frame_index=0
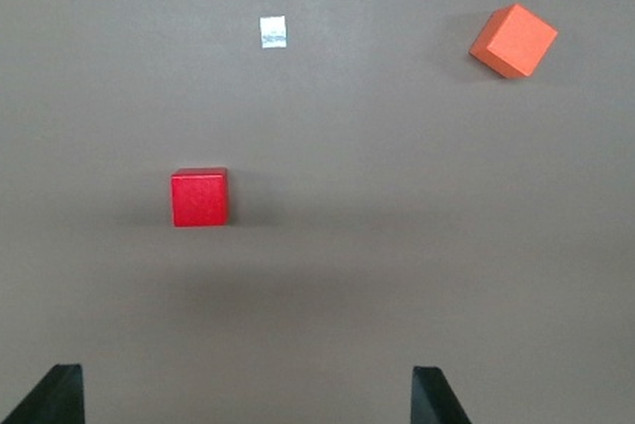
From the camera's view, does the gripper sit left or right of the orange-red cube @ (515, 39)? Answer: left
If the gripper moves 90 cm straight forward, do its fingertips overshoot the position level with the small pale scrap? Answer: Yes
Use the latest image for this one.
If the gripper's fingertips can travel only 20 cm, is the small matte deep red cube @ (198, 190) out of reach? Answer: Yes
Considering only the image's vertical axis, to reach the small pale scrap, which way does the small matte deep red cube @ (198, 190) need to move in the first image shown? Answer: up
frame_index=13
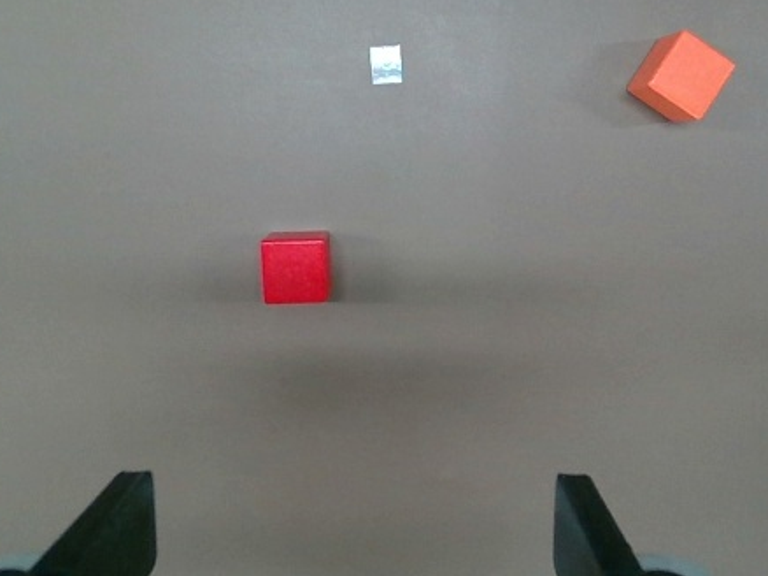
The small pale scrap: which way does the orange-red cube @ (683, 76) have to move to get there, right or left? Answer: left
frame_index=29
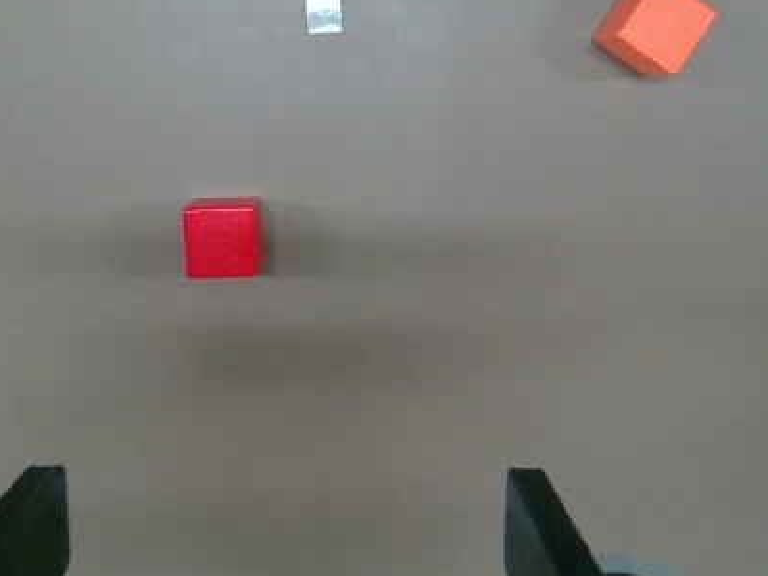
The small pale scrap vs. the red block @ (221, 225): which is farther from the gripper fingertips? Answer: small pale scrap
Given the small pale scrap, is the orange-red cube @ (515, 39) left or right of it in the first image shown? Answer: right
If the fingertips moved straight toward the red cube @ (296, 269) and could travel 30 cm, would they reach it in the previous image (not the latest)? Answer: No
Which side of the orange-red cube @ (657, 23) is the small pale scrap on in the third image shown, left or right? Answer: left
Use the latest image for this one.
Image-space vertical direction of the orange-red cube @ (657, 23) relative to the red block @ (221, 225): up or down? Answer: up
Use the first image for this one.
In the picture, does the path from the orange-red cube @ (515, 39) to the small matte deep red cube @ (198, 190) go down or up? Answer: down
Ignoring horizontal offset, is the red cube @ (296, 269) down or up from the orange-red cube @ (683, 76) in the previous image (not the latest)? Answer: down
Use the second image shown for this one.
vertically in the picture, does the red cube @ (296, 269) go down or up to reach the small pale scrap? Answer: up
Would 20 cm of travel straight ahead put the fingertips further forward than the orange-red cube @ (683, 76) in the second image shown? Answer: No
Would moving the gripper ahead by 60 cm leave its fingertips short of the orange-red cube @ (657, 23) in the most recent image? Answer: No
